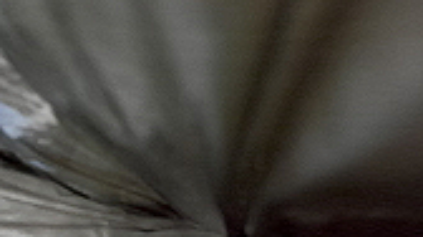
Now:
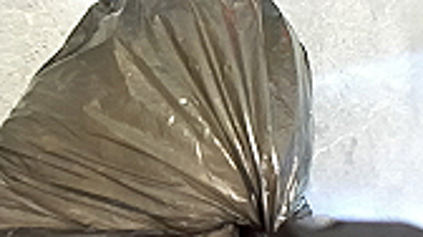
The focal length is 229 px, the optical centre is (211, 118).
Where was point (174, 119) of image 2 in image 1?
out of view
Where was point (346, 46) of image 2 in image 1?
out of view
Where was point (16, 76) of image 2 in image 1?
out of view
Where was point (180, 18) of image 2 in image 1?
out of view
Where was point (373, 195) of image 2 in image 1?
out of view
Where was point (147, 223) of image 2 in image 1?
out of view
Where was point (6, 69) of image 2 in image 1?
out of view
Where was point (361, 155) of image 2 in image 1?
out of view
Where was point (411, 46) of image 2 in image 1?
out of view
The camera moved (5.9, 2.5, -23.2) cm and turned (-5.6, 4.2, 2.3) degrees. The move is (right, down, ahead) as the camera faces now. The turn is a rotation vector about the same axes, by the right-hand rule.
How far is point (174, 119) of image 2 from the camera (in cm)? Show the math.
Match in image 1: out of view, so can't triangulate
Estimated depth ≈ 11.9 cm
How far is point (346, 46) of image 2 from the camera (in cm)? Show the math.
Match in image 1: out of view, so can't triangulate
Estimated depth ≈ 60.4 cm
